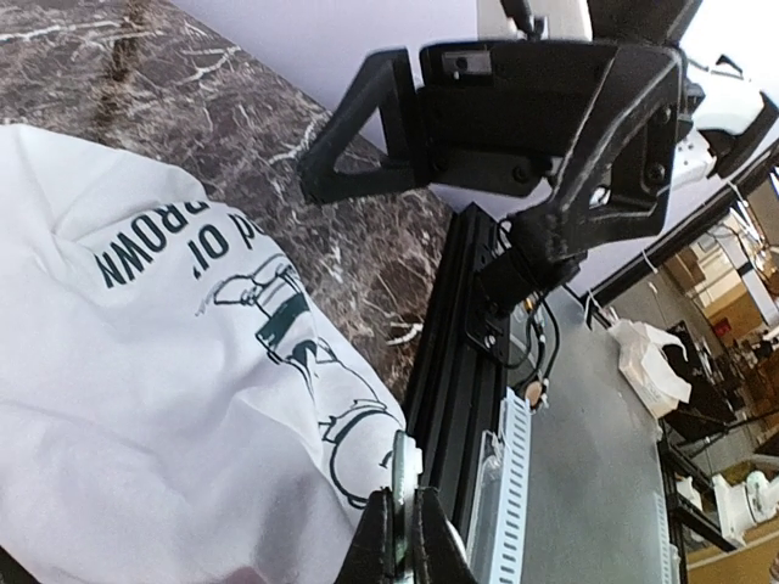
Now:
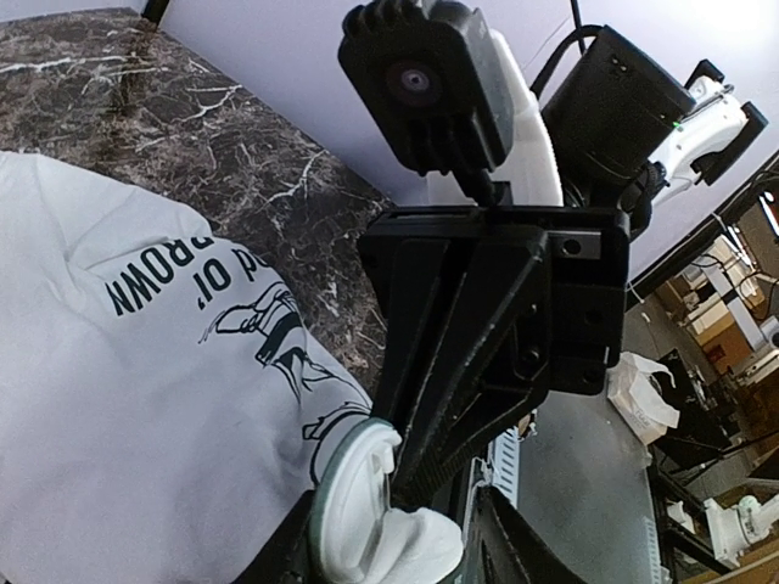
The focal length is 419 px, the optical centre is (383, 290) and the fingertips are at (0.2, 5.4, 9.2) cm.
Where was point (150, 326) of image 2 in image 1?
[143, 299]
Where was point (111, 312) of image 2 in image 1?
[101, 285]
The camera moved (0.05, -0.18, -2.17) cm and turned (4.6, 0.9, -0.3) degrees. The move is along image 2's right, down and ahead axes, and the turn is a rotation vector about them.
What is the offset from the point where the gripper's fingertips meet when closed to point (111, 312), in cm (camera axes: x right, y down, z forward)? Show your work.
In image 1: (101, 285)
Lens distortion: too large to triangulate
Estimated depth ≈ 23.5 cm
Right of the camera ≈ -17.9 cm
Down from the camera ≈ 1.4 cm
From the fingertips = (right, down, depth) − fingertips = (-17.9, 1.4, 23.5) − (0.2, 5.4, 9.2) = (-18.1, -4.0, 14.3) cm
Would closing now pinch that exact spot? no
